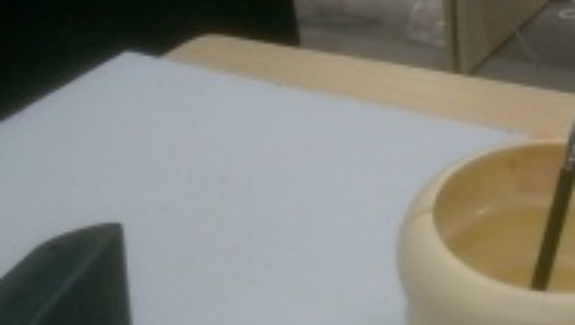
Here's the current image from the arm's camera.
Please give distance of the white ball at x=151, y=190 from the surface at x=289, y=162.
No white ball visible
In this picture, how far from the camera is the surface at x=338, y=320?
32.2 cm
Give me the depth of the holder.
17.8 cm
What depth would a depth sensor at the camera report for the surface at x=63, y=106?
58.8 cm
